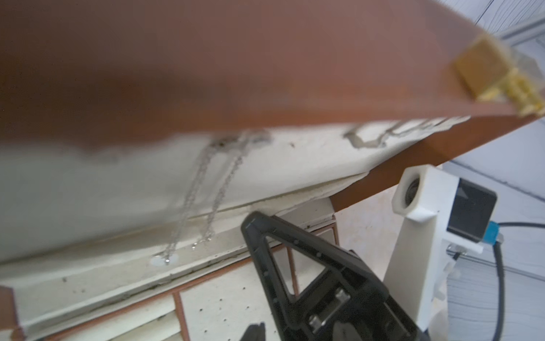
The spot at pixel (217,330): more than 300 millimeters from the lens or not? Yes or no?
No
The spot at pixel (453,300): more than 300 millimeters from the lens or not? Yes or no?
Yes
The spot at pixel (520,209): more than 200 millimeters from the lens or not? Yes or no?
Yes
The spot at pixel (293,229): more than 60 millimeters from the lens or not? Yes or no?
Yes
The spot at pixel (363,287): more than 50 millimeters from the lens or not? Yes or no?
Yes
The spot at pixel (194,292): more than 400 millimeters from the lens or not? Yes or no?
No
